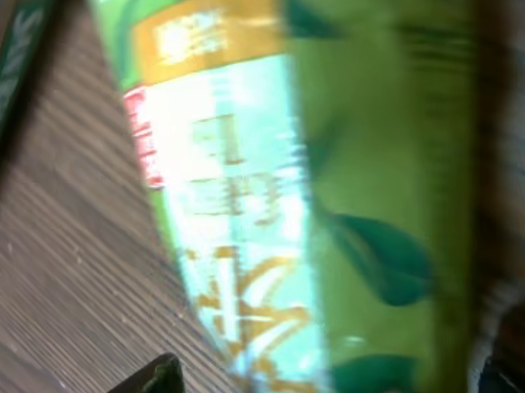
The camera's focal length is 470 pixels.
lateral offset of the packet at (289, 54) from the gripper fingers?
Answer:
Left by 0.5 cm.
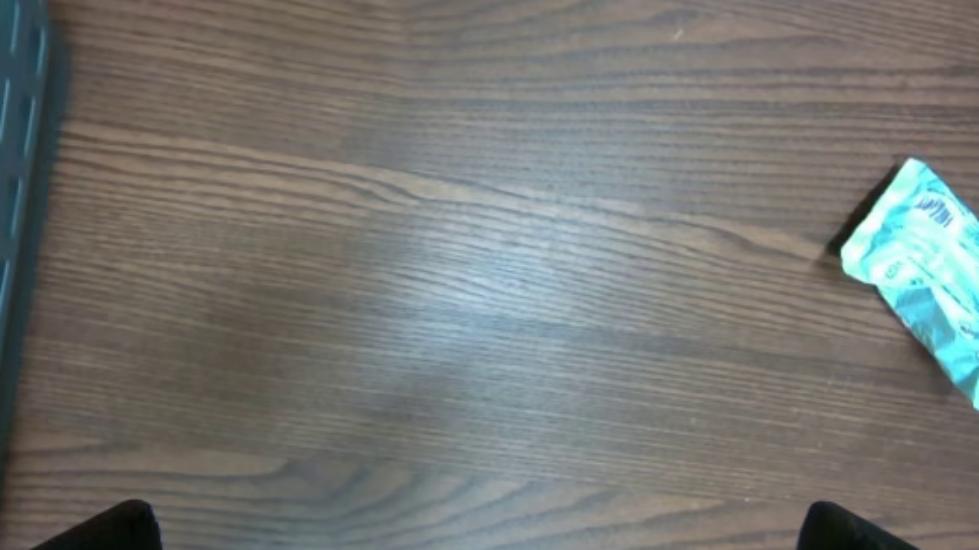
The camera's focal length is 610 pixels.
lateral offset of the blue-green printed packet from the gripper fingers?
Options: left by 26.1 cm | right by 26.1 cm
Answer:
right by 26.1 cm
